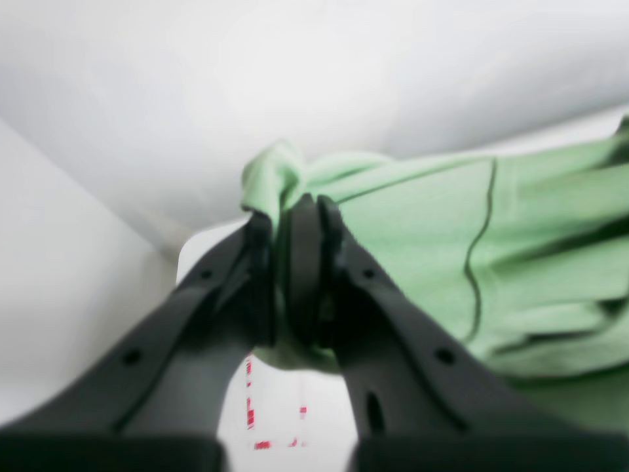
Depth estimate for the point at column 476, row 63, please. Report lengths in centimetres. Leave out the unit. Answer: 52.6
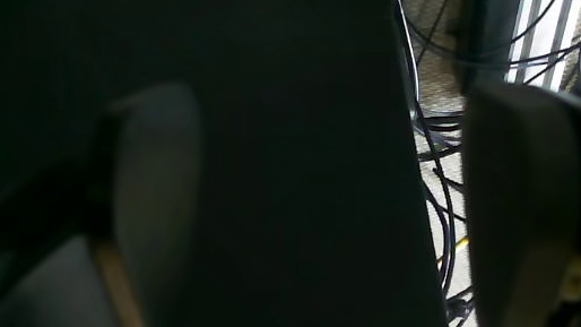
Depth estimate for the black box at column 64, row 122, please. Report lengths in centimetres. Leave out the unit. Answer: 34.0
